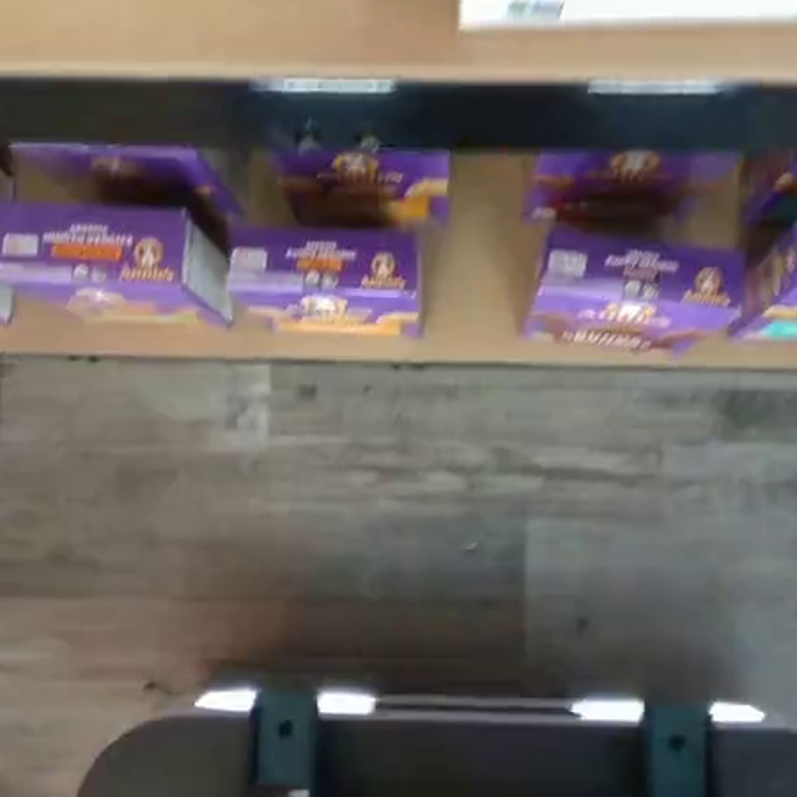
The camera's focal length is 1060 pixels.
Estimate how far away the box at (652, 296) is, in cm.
71.0
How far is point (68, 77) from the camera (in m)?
0.322
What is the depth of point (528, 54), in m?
0.299
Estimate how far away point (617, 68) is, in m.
0.299
